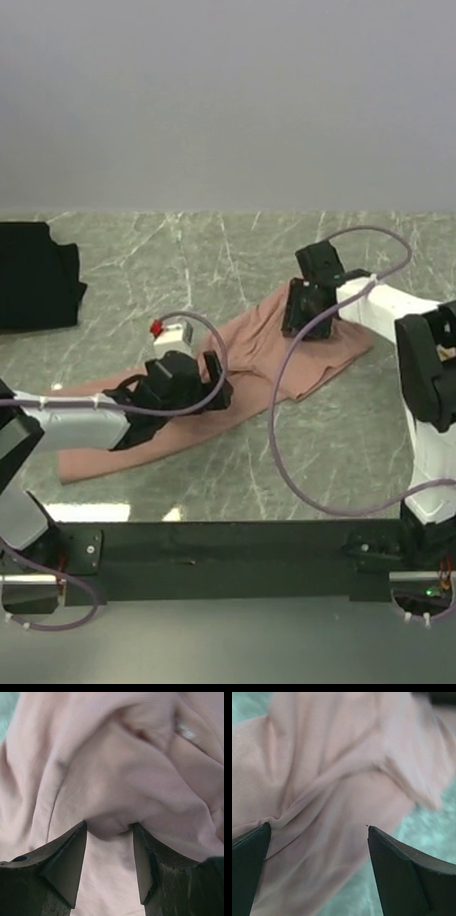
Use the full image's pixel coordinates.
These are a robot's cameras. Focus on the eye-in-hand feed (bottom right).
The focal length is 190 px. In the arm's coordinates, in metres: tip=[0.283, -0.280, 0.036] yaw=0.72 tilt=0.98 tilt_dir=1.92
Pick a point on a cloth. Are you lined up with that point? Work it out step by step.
Cloth: at (316, 763)
Spot straight below the gripper: (309, 827)
Gap right in the picture ≈ 0.003 m
Gap up in the picture ≈ 0.055 m
Picture right, in the arm's axes = (cos(yaw), sin(yaw)) = (cos(0.72), sin(0.72)) = (0.752, 0.659)
Picture up, in the arm's axes = (-sin(yaw), cos(yaw)) = (-0.659, 0.752)
Move = gap right × picture right + gap up × picture up = 0.003 × (0.752, 0.659) + 0.055 × (-0.659, 0.752) = (-0.034, 0.043) m
Goal = tip + move = (0.283, -0.280) + (-0.034, 0.043) = (0.249, -0.237) m
Length of the move = √((-0.034)² + 0.043²) = 0.055 m
Lined up (within 0.02 m)? 0.055 ≥ 0.02, so no
